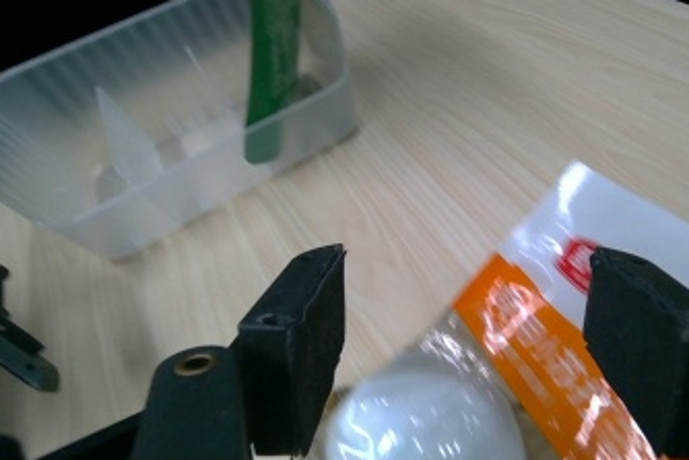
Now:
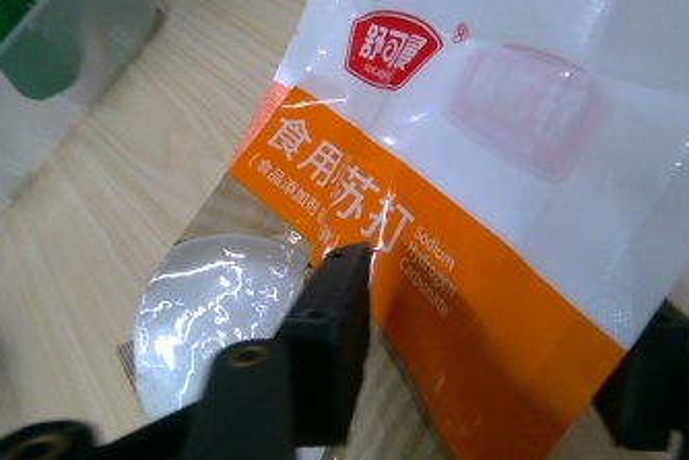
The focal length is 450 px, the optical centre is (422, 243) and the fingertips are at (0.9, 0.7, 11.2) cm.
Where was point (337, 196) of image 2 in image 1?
[551, 364]
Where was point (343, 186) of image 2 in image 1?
[557, 358]
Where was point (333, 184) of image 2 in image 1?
[538, 350]
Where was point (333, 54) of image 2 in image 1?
[547, 249]
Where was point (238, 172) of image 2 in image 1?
[461, 310]
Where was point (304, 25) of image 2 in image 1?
[527, 218]
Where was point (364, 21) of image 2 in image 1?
[579, 238]
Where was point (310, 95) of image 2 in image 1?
[524, 270]
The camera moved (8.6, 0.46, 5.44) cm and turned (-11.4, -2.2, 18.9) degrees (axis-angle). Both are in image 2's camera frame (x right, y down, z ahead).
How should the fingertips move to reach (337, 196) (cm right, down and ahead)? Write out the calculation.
Match in image 1: (551, 364)
Lens distortion: small
Corrected for the turn = (551, 364) rotated by (11.4, 2.2, -18.9) degrees = (584, 224)
Parallax in x = 584 − 337 = 247 px
Pixels from centre = 584 − 422 = 162 px
Depth = (focal length × move right − pixels from centre × move ahead) / parallax = (450 × 8.6 − 162 × 5.44) / 247 = (3870 − 881.28) / 247 = 2988.72 / 247 = 12.1 cm
Right of the camera = (x − centre x) × depth / focal length = (337 − 422) × 12.1 / 450 = -2.3 cm
Down from the camera = (y − centre y) × depth / focal length = (196 − 243) × 12.1 / 450 = -1.3 cm
Offset = (right, down, depth) − fingertips = (-2.3, -1.3, 12.1) − (0.9, 0.7, 11.2) = (-3.2, -2.0, 0.9) cm
Between the fingers? maybe
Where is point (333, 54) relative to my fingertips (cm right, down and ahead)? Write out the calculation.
Match in image 1: (547, 249)
Lens distortion: small
Corrected for the turn = (547, 249) rotated by (11.4, 2.2, -18.9) degrees = (549, 114)
Parallax in x = 549 − 333 = 216 px
Pixels from centre = 549 − 422 = 127 px
Depth = (focal length × move right − pixels from centre × move ahead) / parallax = (450 × 8.6 − 127 × 5.44) / 216 = (3870 − 690.88) / 216 = 3179.12 / 216 = 14.7 cm
Right of the camera = (x − centre x) × depth / focal length = (333 − 422) × 14.7 / 450 = -2.9 cm
Down from the camera = (y − centre y) × depth / focal length = (54 − 243) × 14.7 / 450 = -6.2 cm
Offset = (right, down, depth) − fingertips = (-2.9, -6.2, 14.7) − (0.9, 0.7, 11.2) = (-3.8, -6.9, 3.5) cm
Between the fingers? no
